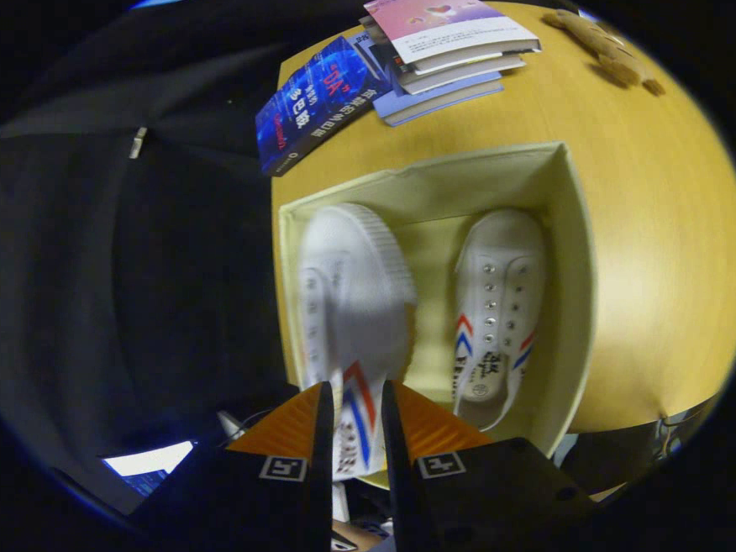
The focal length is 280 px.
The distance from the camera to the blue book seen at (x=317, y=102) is 12.6 inches.
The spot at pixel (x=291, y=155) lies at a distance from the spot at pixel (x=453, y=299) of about 13.7 inches.
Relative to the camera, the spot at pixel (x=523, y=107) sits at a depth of 9.1 inches.
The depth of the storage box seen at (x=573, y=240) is 5.3 inches.
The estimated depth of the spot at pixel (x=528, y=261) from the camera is 8.2 inches.
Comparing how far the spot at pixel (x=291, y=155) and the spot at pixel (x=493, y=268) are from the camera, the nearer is the spot at pixel (x=493, y=268).
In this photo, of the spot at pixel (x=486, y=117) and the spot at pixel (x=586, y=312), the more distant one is the spot at pixel (x=486, y=117).
